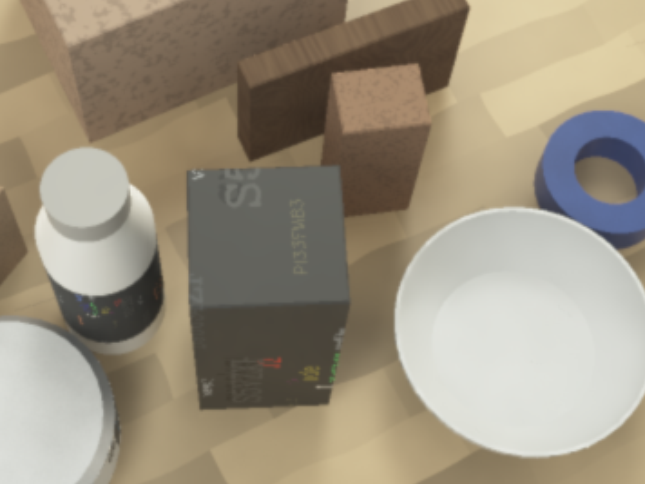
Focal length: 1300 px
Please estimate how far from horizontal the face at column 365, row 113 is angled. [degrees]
0 deg
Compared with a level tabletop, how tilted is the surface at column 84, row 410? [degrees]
0 deg
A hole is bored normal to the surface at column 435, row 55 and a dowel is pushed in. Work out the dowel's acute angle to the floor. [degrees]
0 deg
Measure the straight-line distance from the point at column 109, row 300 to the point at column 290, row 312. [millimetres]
85mm
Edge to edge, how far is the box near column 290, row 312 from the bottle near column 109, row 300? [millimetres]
13mm
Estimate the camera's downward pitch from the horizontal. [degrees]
67 deg
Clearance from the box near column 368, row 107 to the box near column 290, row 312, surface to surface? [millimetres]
33mm
